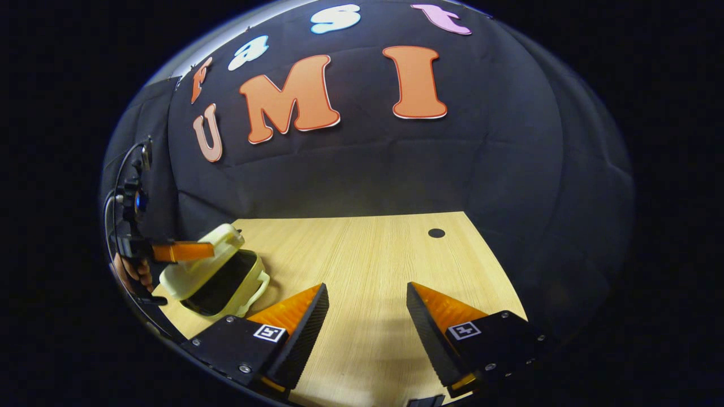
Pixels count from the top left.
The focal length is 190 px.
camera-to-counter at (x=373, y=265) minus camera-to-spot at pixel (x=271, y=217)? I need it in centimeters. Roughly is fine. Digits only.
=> -32
